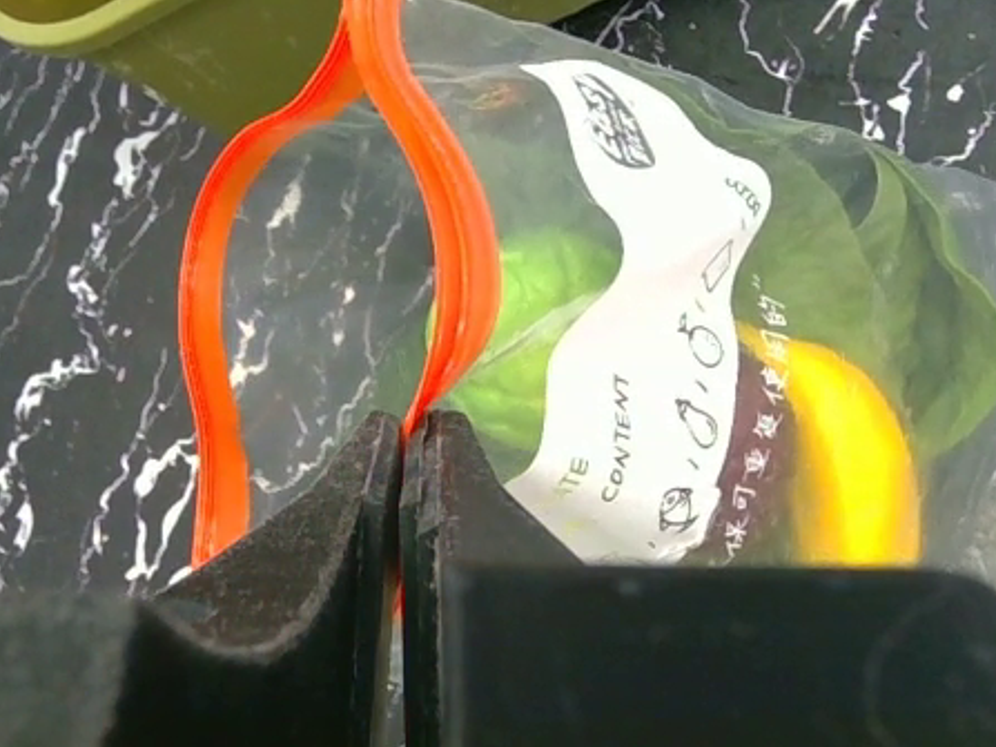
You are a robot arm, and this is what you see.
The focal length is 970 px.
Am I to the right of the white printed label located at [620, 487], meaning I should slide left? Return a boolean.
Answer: False
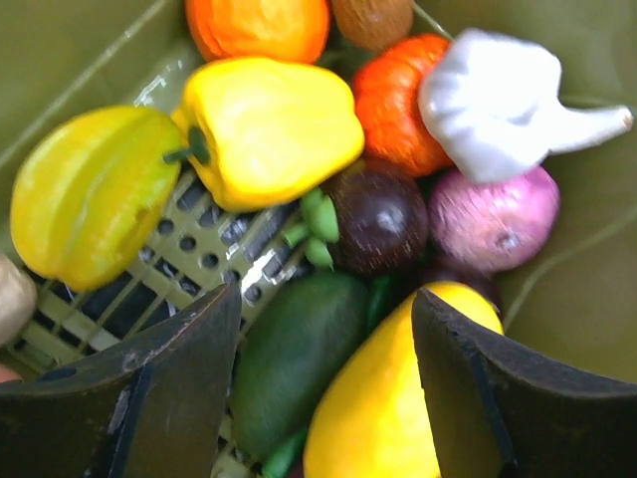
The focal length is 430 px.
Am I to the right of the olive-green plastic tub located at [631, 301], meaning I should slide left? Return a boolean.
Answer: False
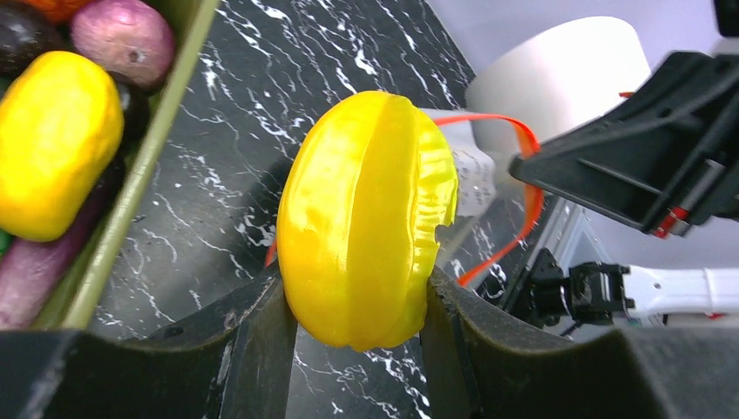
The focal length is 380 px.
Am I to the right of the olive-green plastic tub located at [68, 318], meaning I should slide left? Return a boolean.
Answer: True
